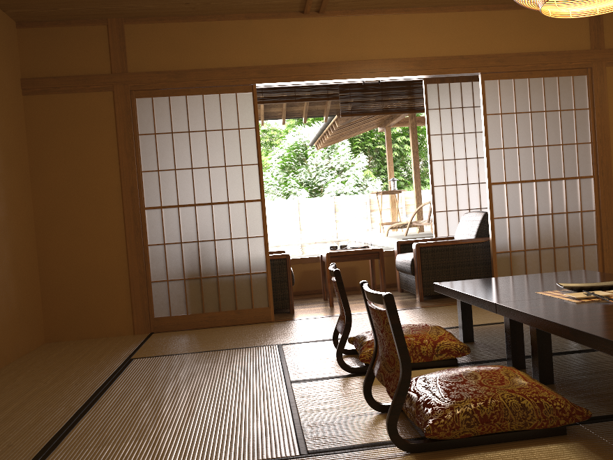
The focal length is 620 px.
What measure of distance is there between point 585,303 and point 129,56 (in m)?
3.86

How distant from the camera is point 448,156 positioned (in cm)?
1186

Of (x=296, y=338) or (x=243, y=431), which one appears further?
(x=296, y=338)

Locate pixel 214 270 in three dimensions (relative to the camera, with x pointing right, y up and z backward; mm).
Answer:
(-1170, -521, -7905)

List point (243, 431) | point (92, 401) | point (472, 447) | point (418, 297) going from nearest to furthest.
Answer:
1. point (472, 447)
2. point (243, 431)
3. point (92, 401)
4. point (418, 297)

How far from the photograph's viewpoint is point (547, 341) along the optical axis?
270 centimetres

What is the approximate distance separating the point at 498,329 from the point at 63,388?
2661 mm

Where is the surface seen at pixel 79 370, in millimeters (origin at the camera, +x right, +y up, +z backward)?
(-1384, -857, -3799)

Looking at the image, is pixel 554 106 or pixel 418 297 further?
pixel 554 106

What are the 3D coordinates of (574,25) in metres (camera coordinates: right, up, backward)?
(2.30, 1.76, -5.26)

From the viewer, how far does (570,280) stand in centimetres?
344

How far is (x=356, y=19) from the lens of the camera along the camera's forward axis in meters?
5.10

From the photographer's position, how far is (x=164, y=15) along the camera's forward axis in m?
4.94

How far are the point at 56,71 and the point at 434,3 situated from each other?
3061mm

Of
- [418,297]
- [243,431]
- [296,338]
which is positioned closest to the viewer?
[243,431]

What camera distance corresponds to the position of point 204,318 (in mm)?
5030

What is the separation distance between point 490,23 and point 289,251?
17.2 feet

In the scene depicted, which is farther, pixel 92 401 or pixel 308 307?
pixel 308 307

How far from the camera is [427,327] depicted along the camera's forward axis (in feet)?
11.3

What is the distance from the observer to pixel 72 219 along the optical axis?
194 inches

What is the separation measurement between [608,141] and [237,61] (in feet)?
10.6

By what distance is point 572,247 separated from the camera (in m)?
8.65

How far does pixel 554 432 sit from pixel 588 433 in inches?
4.7
